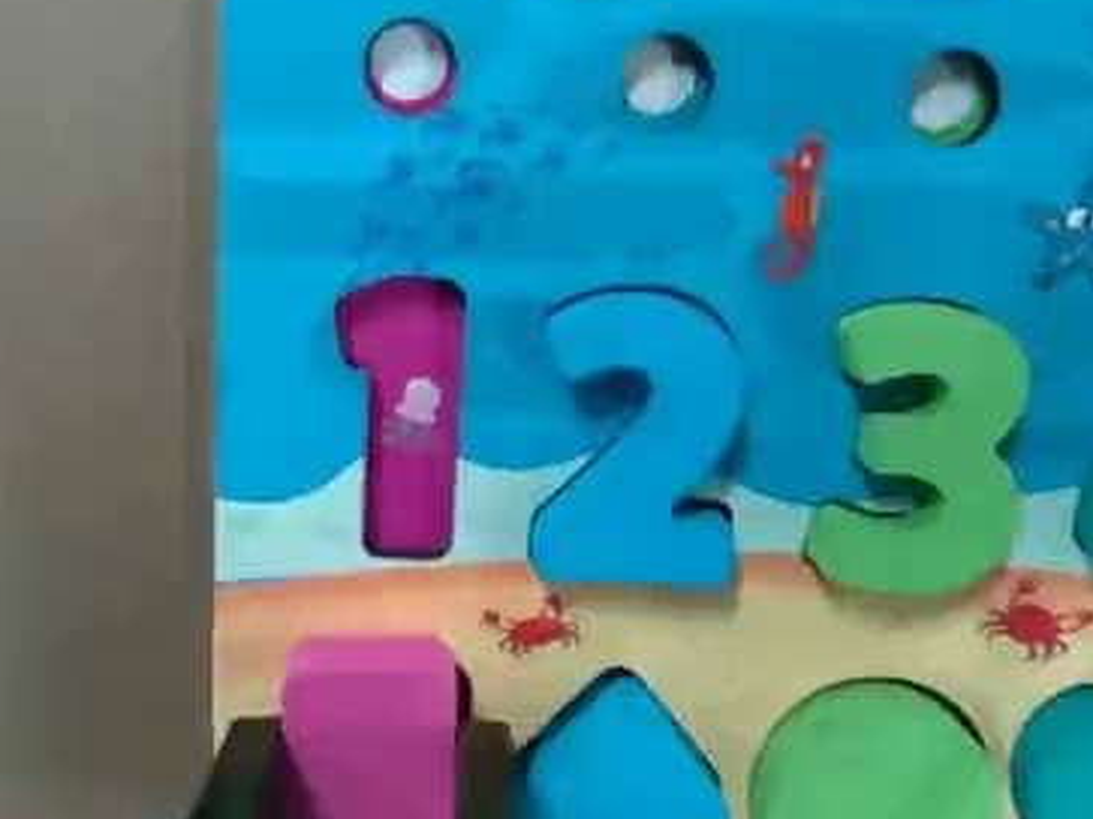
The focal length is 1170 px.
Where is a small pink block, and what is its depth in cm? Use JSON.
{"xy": [365, 703], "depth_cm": 14.9}
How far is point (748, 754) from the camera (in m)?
0.176
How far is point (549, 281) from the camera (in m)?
0.164
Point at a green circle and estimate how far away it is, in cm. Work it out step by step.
Position in the image: (874, 781)
Opposite edges: (751, 805), (998, 805)
Size in pixels = 998 - 751 = 247 px
Real size ≈ 3.7 cm
Depth = focal length × real size / size in pixels = 1170 × 3.7 / 247 = 17.5 cm
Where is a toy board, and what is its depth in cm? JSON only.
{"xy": [808, 209], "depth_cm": 16.3}
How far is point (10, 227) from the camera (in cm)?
16.7
